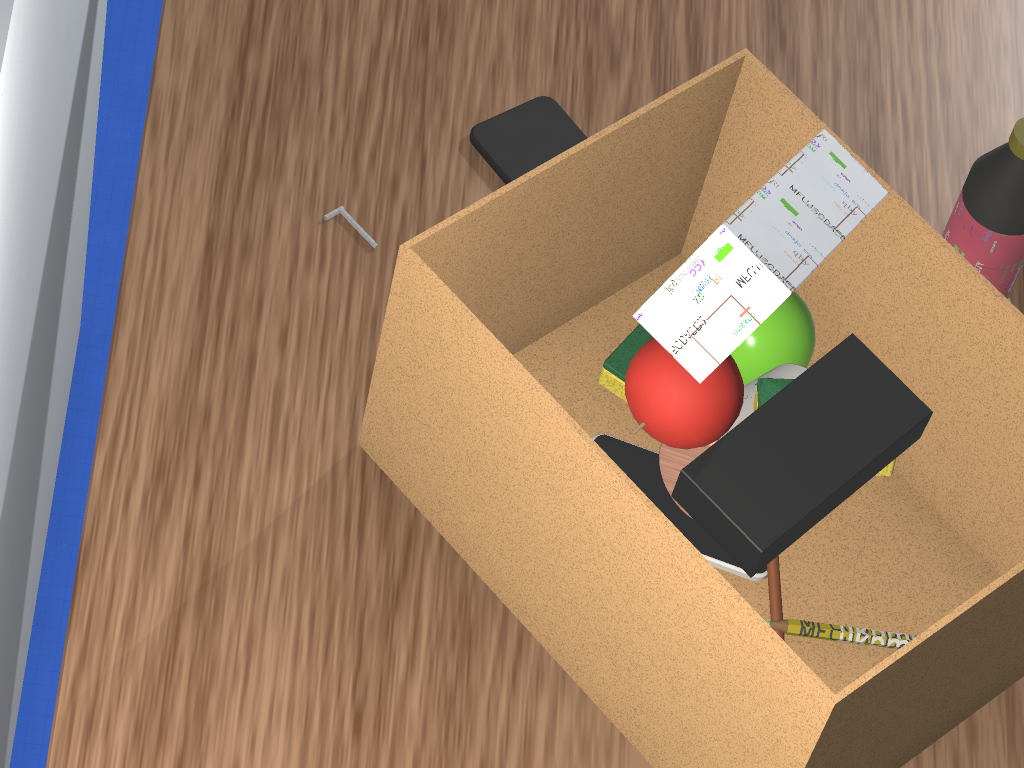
Give me the range from the camera to the pencil at (841, 633).
Answer: 7.0 ft
The hex key at (352, 223) — depth?
Answer: 7.5 ft
At what distance from the camera does the box at (801, 454) appear?
Answer: 6.5 ft
From the box at (801, 454), how far is the pencil at (841, 633)?
Answer: 0.6 ft
